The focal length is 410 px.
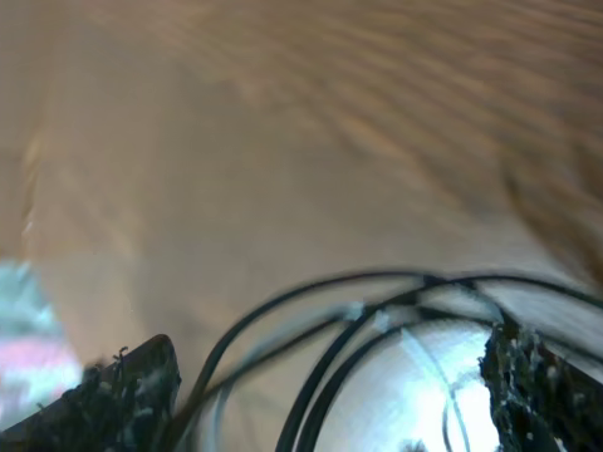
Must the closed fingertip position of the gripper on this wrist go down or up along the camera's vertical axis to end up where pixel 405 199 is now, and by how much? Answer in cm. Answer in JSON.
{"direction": "up", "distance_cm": 4.9}

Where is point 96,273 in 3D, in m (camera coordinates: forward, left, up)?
(0.531, 0.262, -0.060)

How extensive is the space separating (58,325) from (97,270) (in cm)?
19.6

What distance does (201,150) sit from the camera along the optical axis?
358 mm

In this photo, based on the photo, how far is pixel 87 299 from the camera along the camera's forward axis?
0.555m

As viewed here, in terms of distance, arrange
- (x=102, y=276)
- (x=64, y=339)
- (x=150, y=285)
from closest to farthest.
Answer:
(x=150, y=285) < (x=102, y=276) < (x=64, y=339)

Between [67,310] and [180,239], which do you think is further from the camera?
[67,310]

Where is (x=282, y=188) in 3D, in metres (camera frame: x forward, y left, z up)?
(0.291, 0.013, 0.026)

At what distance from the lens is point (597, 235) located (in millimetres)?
163

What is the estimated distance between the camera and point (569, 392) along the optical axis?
0.221 ft

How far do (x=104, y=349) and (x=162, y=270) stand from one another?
0.620ft

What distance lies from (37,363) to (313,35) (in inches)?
37.59

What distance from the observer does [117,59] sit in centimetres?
47.0

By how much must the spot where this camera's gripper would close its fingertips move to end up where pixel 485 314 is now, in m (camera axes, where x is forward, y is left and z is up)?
(0.100, -0.086, -0.009)

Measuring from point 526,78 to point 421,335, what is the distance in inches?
5.44

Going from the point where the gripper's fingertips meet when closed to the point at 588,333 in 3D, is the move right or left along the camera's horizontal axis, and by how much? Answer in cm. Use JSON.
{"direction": "right", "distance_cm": 11.7}

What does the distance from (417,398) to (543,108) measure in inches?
6.33

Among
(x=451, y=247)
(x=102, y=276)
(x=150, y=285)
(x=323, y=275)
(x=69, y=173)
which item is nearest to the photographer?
(x=451, y=247)

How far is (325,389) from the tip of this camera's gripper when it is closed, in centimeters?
18.9

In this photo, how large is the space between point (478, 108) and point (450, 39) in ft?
0.131

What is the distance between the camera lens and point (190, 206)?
37.3cm

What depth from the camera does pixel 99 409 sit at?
0.067 m

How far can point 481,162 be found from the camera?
0.194 metres

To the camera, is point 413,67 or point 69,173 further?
point 69,173

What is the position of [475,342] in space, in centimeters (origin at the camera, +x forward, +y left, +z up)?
(19.9, -8.7, -5.8)

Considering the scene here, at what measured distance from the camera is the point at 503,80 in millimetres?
186
